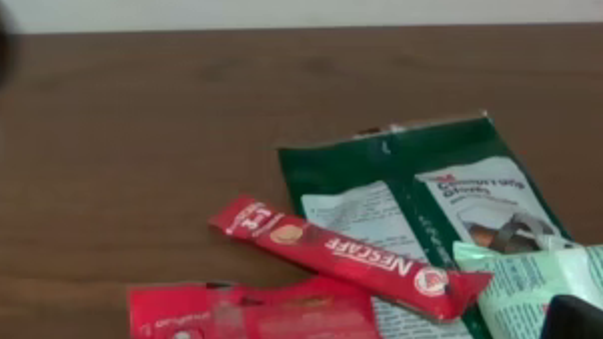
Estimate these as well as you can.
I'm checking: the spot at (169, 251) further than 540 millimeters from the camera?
no
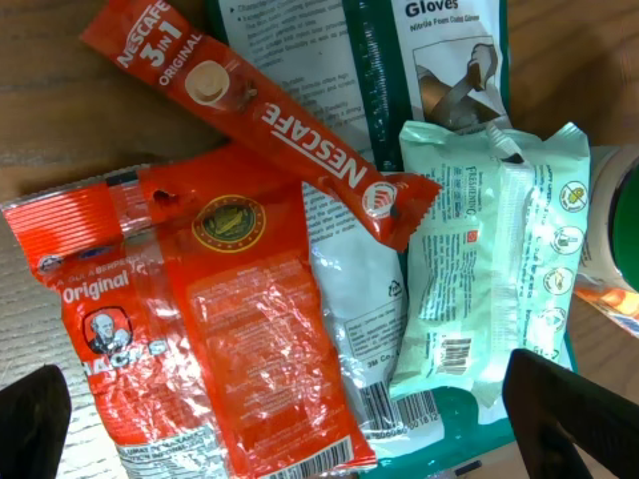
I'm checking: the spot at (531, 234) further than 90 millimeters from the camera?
yes
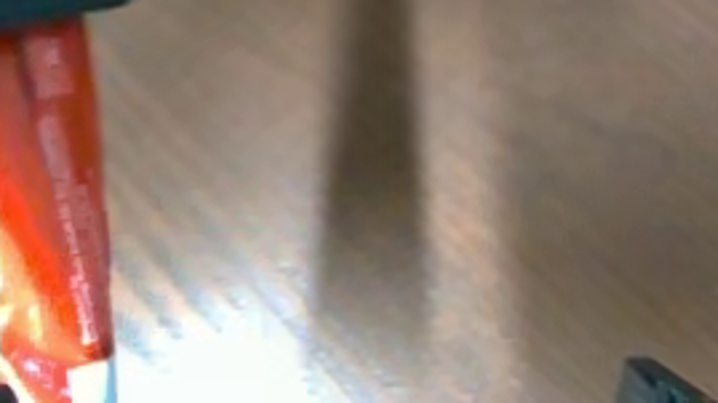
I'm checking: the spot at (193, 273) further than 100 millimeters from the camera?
yes
